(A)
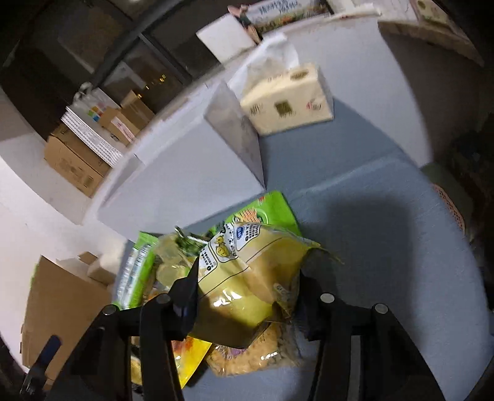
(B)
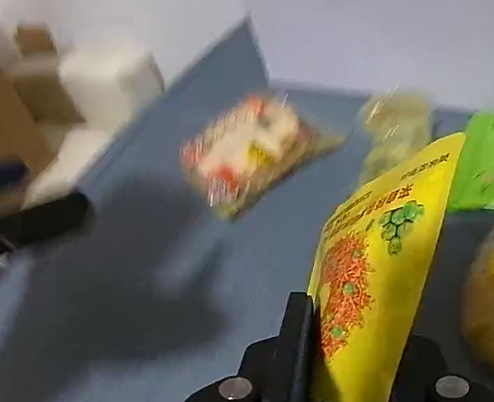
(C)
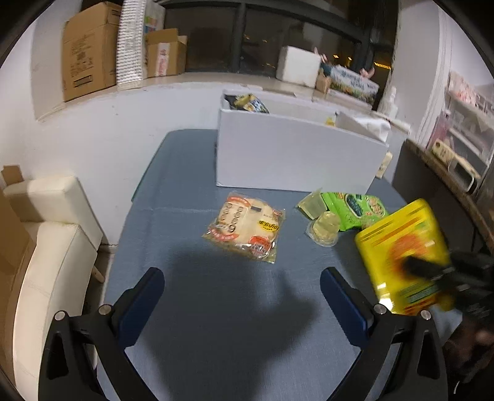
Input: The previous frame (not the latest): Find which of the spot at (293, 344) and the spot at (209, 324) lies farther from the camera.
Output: the spot at (209, 324)
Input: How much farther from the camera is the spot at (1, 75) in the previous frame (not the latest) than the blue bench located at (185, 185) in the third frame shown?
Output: 471 millimetres
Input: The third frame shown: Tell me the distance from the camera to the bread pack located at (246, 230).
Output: ~213 millimetres
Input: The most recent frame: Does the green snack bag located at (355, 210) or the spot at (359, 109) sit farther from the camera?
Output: the spot at (359, 109)
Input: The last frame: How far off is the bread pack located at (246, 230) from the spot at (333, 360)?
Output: ~172 millimetres
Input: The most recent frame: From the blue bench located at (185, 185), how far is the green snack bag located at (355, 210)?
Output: ~273 millimetres
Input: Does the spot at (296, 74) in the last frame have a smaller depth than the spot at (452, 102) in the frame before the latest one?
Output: no
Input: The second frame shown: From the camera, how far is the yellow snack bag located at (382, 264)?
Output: ~87 millimetres
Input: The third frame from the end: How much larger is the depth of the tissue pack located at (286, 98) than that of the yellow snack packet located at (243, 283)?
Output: ~151 millimetres
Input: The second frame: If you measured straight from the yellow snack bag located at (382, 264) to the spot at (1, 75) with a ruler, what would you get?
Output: ~898 millimetres
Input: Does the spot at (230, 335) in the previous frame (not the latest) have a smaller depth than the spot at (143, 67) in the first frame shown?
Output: yes
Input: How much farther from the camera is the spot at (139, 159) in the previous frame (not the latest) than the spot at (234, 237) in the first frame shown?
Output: 239 millimetres
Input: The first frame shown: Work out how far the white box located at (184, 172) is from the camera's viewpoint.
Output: ~204 millimetres
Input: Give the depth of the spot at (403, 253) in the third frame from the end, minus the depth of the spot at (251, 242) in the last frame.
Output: -96 millimetres
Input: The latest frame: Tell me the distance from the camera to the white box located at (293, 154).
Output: ~252 millimetres
